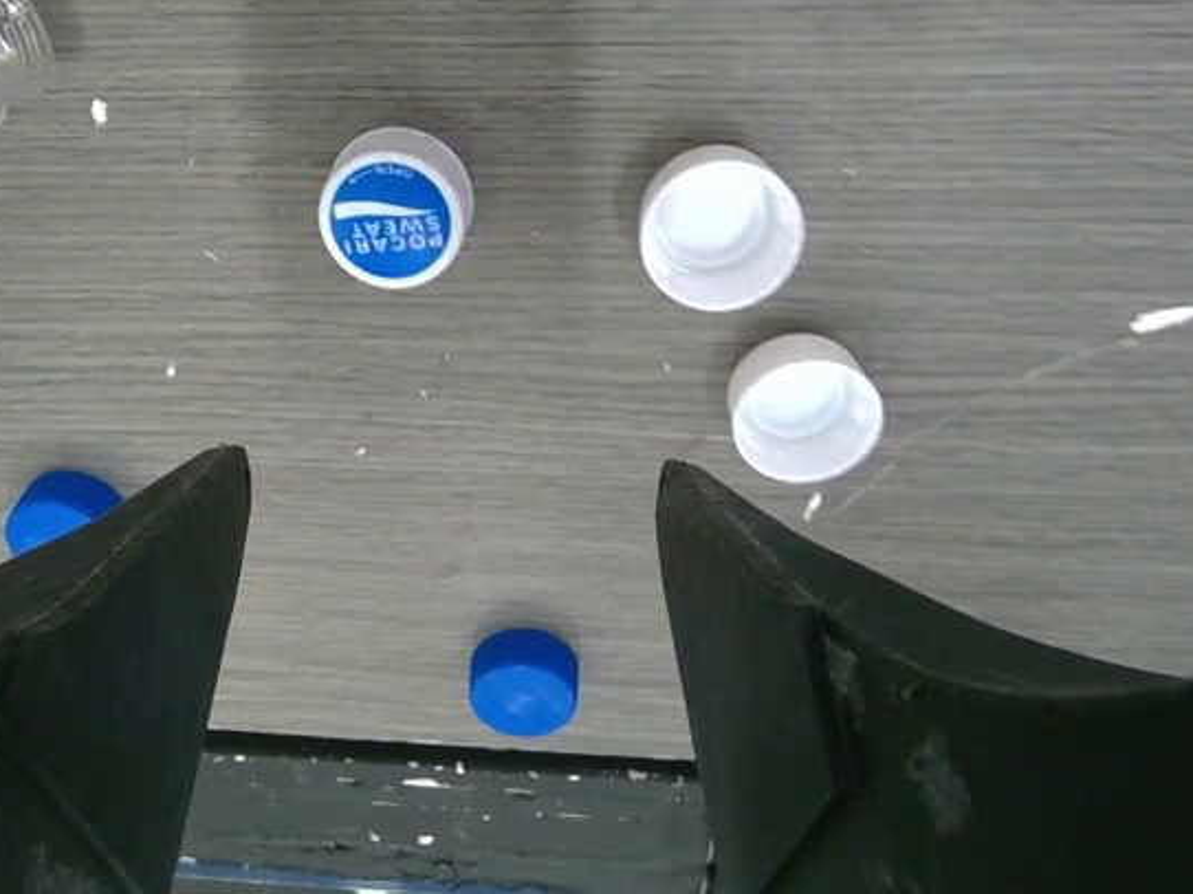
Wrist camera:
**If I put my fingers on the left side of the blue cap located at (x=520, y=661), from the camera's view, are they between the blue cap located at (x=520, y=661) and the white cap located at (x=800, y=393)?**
No

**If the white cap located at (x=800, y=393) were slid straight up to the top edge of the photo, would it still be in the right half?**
Yes

